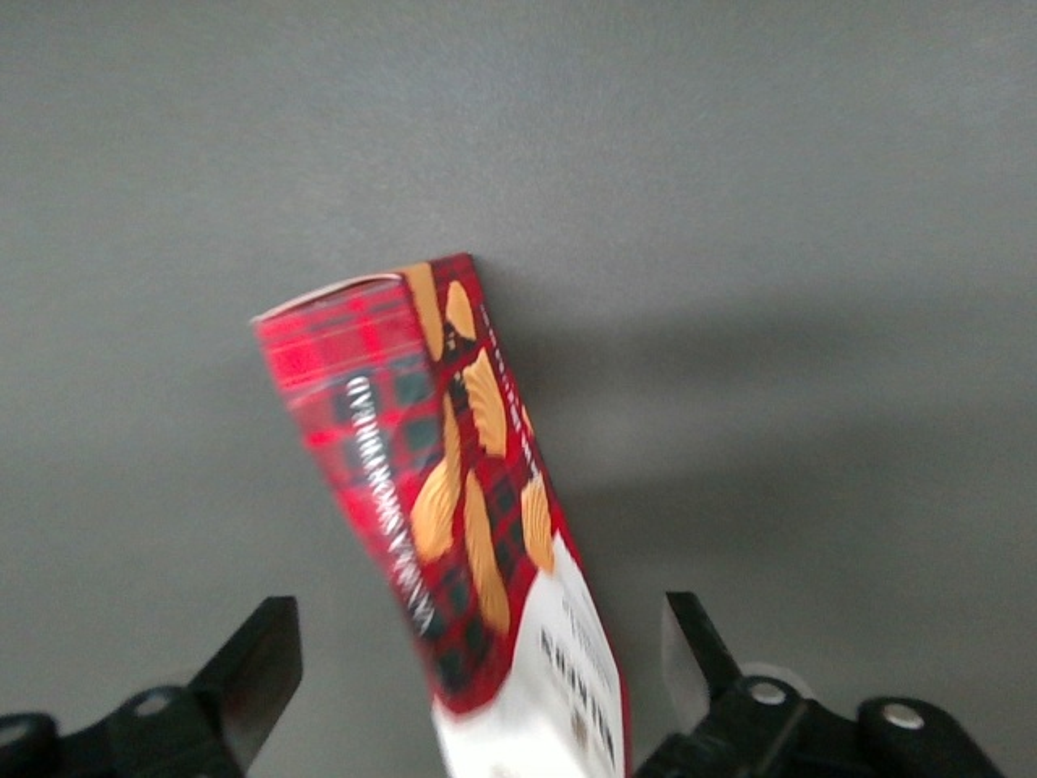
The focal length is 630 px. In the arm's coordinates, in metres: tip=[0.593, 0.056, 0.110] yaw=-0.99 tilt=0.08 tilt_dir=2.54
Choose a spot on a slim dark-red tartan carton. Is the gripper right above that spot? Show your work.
Slim dark-red tartan carton: pixel (394, 380)
Where the gripper would land: (482, 575)
Offset right in the picture ≈ -0.020 m
Offset up in the picture ≈ 0.057 m
Picture right, in the arm's axes = (cos(yaw), sin(yaw)) = (cos(-0.99), sin(-0.99)) = (0.549, -0.836)
Picture up, in the arm's axes = (-sin(yaw), cos(yaw)) = (0.836, 0.549)
Move = offset right × picture right + offset up × picture up = -0.020 × (0.549, -0.836) + 0.057 × (0.836, 0.549) = (0.037, 0.048) m
Goal = tip + move = (0.593, 0.056) + (0.037, 0.048) = (0.630, 0.104) m
Length of the move = √(0.037² + 0.048²) = 0.061 m
Lined up (within 0.02 m)? 0.061 ≥ 0.02, so no
